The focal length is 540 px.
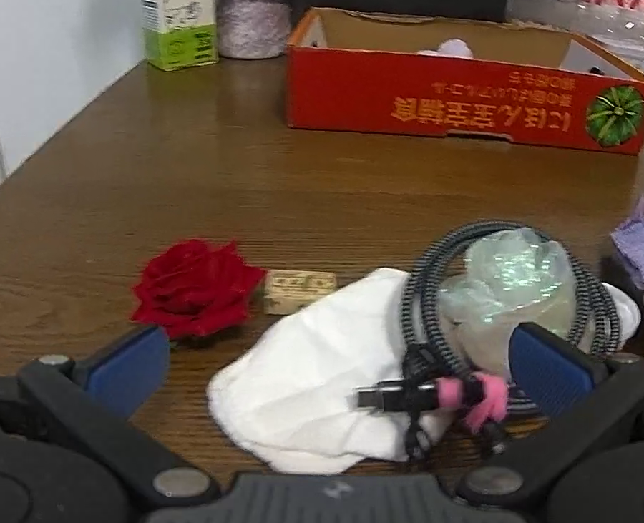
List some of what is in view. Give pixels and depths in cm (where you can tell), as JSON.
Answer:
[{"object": "white cloth", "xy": [315, 385], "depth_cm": 19.6}, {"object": "coiled braided cable", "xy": [429, 313]}, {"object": "crumpled clear plastic wad", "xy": [508, 292]}, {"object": "small beige block", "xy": [300, 288], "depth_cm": 24.8}]

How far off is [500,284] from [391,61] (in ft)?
0.86

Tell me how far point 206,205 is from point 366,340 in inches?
6.50

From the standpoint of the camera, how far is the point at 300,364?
204 mm

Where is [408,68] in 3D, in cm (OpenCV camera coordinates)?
(6.9, -15.2, 39.9)

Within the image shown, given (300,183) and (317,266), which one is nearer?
(317,266)

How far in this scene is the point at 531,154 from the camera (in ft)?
1.36

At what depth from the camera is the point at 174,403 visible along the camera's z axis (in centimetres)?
20.5

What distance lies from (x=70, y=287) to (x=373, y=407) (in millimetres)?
173

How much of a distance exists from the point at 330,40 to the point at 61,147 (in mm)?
349

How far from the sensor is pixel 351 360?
0.680 feet

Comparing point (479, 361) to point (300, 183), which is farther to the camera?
point (300, 183)

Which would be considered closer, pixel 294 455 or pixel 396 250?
pixel 294 455

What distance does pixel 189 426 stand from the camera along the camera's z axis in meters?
0.20

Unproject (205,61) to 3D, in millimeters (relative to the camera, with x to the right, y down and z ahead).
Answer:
(-147, -243, 617)

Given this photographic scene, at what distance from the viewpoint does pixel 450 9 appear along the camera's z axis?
59.5 cm

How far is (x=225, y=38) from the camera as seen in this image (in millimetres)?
635

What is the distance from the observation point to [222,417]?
0.625 ft
